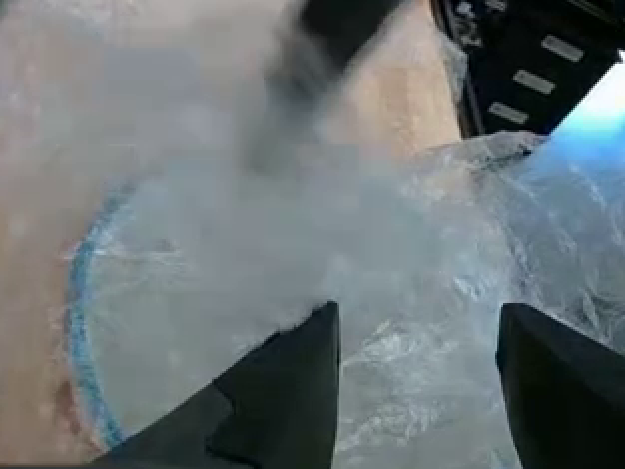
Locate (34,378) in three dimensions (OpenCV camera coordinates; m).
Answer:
(-0.080, 0.041, 0.193)

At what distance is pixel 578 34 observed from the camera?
0.583 meters

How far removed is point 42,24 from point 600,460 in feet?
0.929

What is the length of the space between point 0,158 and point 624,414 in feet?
0.733

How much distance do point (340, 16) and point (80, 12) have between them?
0.239 meters

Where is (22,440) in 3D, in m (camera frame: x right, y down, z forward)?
(-0.078, 0.056, 0.183)

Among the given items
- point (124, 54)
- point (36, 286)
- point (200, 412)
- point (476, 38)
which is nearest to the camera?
point (200, 412)

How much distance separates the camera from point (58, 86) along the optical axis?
262mm

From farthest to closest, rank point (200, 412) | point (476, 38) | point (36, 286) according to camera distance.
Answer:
point (476, 38), point (36, 286), point (200, 412)

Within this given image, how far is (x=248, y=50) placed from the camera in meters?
0.331

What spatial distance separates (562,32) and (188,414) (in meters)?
0.606

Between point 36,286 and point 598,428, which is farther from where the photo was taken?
point 36,286

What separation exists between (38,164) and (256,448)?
198mm

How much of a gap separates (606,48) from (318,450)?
613mm

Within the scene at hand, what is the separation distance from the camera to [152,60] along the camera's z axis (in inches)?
11.59

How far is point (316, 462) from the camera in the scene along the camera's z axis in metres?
0.086

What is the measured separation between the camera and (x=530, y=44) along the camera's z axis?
23.33 inches

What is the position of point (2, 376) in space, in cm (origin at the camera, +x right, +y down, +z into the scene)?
(-8.8, 4.0, 19.2)

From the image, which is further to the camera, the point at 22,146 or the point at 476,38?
the point at 476,38

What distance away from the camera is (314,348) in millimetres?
86

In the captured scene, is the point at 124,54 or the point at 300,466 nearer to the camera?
the point at 300,466

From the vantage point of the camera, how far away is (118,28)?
11.81 inches

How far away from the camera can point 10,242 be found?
216 mm
